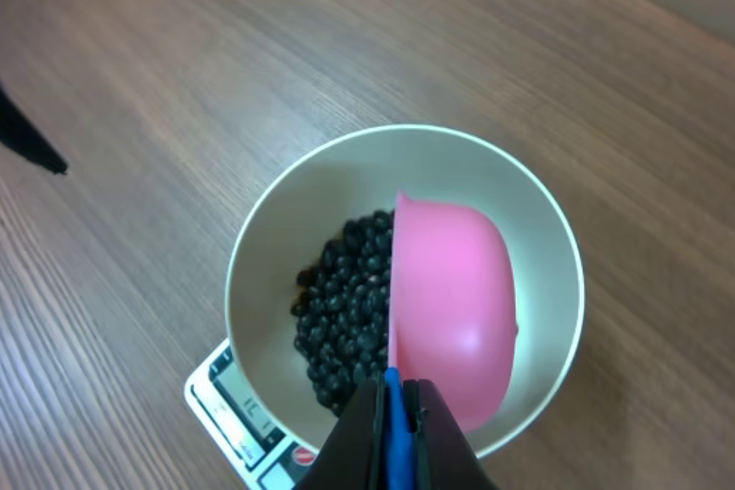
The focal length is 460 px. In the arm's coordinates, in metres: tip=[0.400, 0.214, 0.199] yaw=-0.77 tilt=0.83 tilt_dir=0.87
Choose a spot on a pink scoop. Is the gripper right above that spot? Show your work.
Pink scoop: at (452, 338)
Going straight down, the gripper lands at: (423, 417)
Error right in the picture ≈ 0.012 m
Error up in the picture ≈ 0.016 m
Picture right, in the arm's axes = (cos(yaw), sin(yaw)) = (cos(-0.77), sin(-0.77)) = (0.718, -0.696)
Picture up, in the arm's axes = (-sin(yaw), cos(yaw)) = (0.696, 0.718)
Move = error right * picture right + error up * picture up = 0.012 * (0.718, -0.696) + 0.016 * (0.696, 0.718) = (0.020, 0.003) m
New position = tip + move = (0.400, 0.214) + (0.020, 0.003) = (0.420, 0.217) m
Length of the move = sqrt(0.020^2 + 0.003^2) = 0.02022 m
Lined up (within 0.02 m)? 0.02022 >= 0.02, so no
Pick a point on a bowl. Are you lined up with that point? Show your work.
Bowl: at (426, 161)
Going straight down, the gripper lands at: (423, 417)
Error right in the picture ≈ 0.006 m
Error up in the picture ≈ 0.135 m
Picture right, in the arm's axes = (cos(yaw), sin(yaw)) = (cos(-0.77), sin(-0.77)) = (0.718, -0.696)
Picture up, in the arm's axes = (-sin(yaw), cos(yaw)) = (0.696, 0.718)
Move = error right * picture right + error up * picture up = 0.006 * (0.718, -0.696) + 0.135 * (0.696, 0.718) = (0.098, 0.093) m
New position = tip + move = (0.400, 0.214) + (0.098, 0.093) = (0.498, 0.307) m
Length of the move = sqrt(0.098^2 + 0.093^2) = 0.135 m
Lined up (within 0.02 m)? 0.135 >= 0.02, so no
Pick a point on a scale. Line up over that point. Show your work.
Scale: at (265, 453)
Going straight down, the gripper lands at: (423, 417)
Error right in the picture ≈ -0.094 m
Error up in the picture ≈ -0.021 m
Picture right, in the arm's axes = (cos(yaw), sin(yaw)) = (cos(-0.77), sin(-0.77)) = (0.718, -0.696)
Picture up, in the arm's axes = (-sin(yaw), cos(yaw)) = (0.696, 0.718)
Move = error right * picture right + error up * picture up = -0.094 * (0.718, -0.696) + (-0.021) * (0.696, 0.718) = (-0.082, 0.050) m
New position = tip + move = (0.400, 0.214) + (-0.082, 0.050) = (0.318, 0.264) m
Length of the move = sqrt((-0.082)^2 + 0.050^2) = 0.096 m
Already lined up (within 0.02 m)? 0.096 >= 0.02, so no
